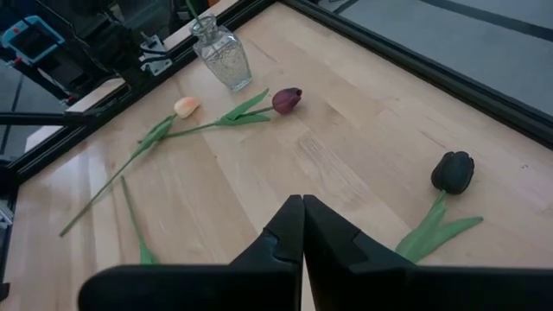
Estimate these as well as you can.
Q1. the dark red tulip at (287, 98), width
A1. It's about 44 mm across.

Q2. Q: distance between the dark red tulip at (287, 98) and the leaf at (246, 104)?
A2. Estimated: 70 mm.

